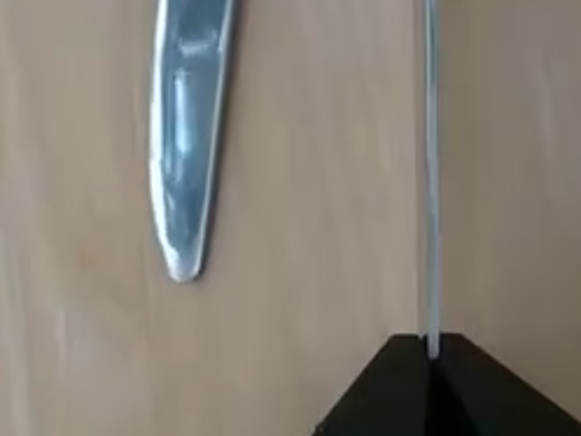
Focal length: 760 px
Operator: What depth does the camera see the surface at 59,113 at?
Robot: 142 millimeters
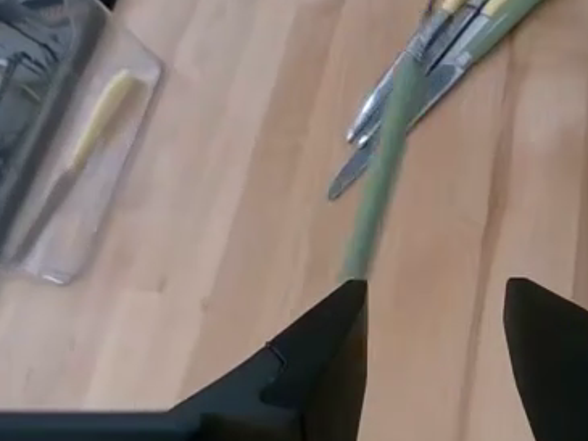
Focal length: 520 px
Operator: What depth does the camera see the surface at 2,340 at?
Robot: 502 millimeters
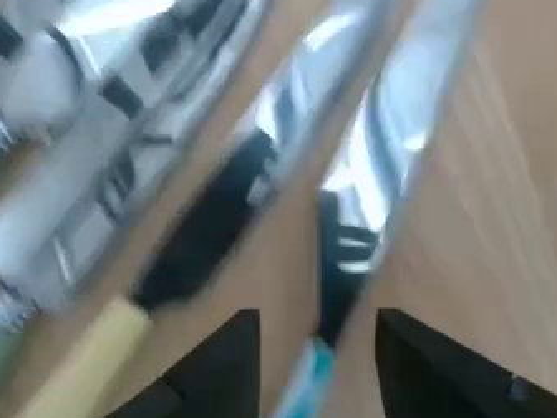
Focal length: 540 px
Operator: What depth does the camera see the surface at 285,218 at?
Robot: 125 millimeters
